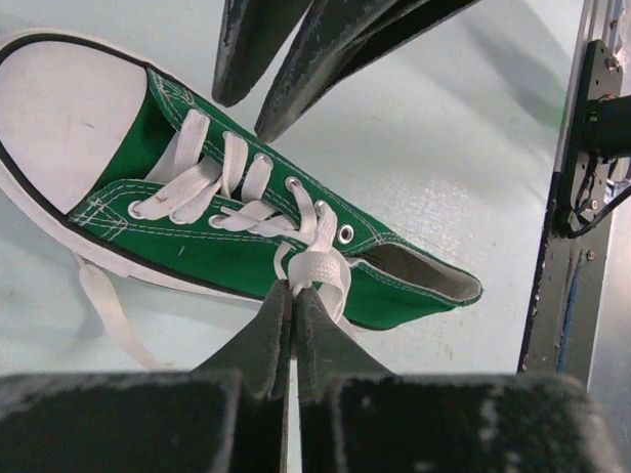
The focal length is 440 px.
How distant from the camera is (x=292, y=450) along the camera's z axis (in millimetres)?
67

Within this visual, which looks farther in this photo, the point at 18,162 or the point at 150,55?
the point at 150,55

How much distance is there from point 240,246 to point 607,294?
48.1 centimetres

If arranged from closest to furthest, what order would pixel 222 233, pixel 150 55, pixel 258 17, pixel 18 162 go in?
pixel 258 17
pixel 18 162
pixel 222 233
pixel 150 55

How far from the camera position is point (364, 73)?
309 millimetres

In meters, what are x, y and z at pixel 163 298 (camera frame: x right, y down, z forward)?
(-0.079, 0.032, 0.227)

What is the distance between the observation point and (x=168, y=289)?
0.23 metres

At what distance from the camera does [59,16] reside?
7.91 inches

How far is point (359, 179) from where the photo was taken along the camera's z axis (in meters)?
0.30

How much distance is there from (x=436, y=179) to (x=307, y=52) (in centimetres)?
26.5

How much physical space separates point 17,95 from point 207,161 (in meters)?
0.07

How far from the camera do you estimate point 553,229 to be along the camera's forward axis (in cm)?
44.6

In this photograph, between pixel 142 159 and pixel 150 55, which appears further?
pixel 150 55

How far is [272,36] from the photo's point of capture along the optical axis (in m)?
0.12

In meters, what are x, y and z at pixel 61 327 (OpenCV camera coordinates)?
(-0.118, 0.042, 0.200)

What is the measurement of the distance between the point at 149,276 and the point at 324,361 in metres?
0.15

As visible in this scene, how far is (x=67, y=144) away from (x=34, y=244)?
0.185 ft

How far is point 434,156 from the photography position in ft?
1.15

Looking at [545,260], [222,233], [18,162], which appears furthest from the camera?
[545,260]

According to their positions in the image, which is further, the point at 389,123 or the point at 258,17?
the point at 389,123

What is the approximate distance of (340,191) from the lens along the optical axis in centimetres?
29.5

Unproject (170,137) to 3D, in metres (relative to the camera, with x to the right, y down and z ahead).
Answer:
(-0.062, -0.042, 0.187)

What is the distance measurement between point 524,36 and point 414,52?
16.2cm
